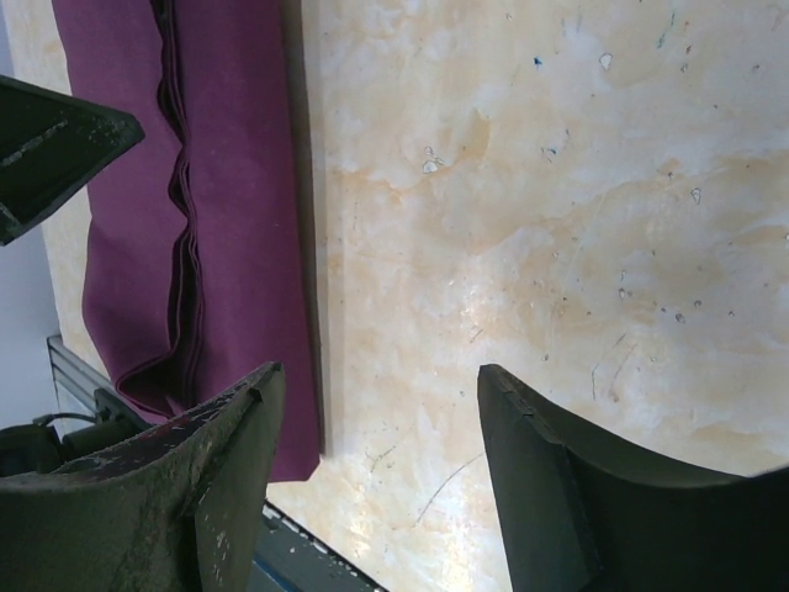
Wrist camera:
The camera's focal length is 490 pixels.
By how much should the gripper move forward to bring its tips level with the purple cloth located at <192, 302> (inches)?
4.0 inches
Please report the left/right offset of the purple cloth located at <192, 302> from the gripper. (in inches)
left 4.5 inches
